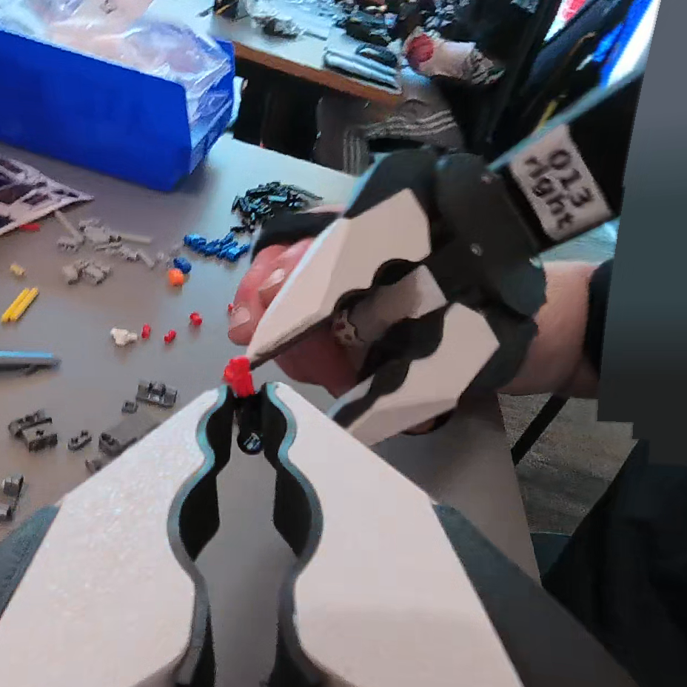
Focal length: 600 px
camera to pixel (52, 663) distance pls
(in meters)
0.059
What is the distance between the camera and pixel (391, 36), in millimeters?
2234
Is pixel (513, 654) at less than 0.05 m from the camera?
No.
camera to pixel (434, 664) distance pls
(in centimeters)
6.7
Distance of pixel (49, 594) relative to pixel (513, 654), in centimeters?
5.9
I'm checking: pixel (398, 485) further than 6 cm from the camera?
Yes.
